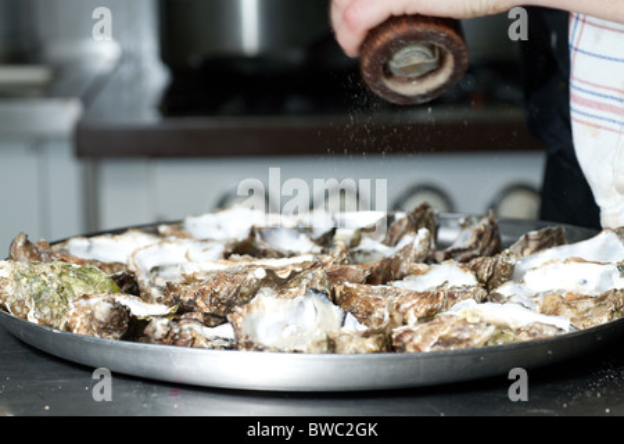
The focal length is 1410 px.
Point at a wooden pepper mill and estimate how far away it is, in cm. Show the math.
Location: (413, 58)
Opposite edges: (361, 70), (466, 46)
Span in pixels = sqrt((466 - 361)**2 + (70 - 46)**2) = 108 px
Actual span ~ 6.9 cm
Distance from the camera = focal length * actual span / span in pixels = 1410 * 6.9 / 108 = 90.1 cm
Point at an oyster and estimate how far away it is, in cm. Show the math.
Location: (477, 328)
Opposite edges: (393, 337), (566, 319)
Span in pixels = sqrt((566 - 393)**2 + (337 - 319)**2) = 174 px
Actual span ~ 9.0 cm
Distance from the camera = focal length * actual span / span in pixels = 1410 * 9.0 / 174 = 72.9 cm
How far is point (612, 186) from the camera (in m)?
0.911
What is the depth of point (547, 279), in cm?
81.3
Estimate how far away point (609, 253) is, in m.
0.855
